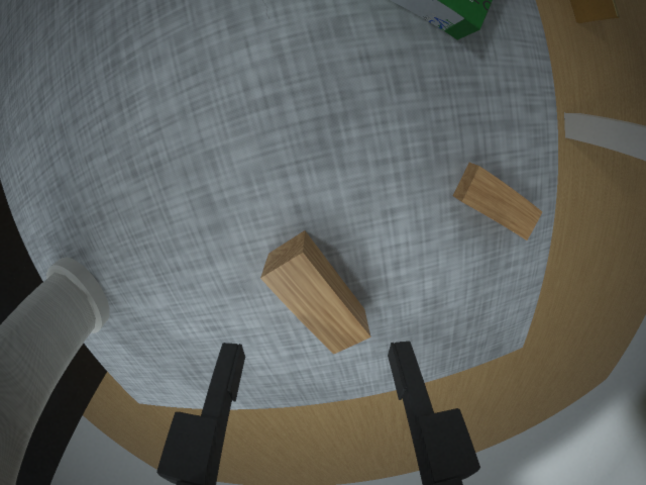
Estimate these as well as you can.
Q: Horizontally speaking, is the block at pixel (x=497, y=200) right of the tool tip? Yes or no?
A: Yes
Q: In the gripper's frame of reference, is the block at pixel (x=497, y=200) up or down from the jaws' axis, and how much? Answer in a sentence.
A: The TCP, moving up or down in the tool frame to center on the block at pixel (x=497, y=200), needs to go 0.059 m up.
Q: Tell me how far the end effector's fingertips are from the block at pixel (x=316, y=293). Answer in a sentence.
A: The straight-line distance between the gripper tips and the block at pixel (x=316, y=293) is 0.047 m.
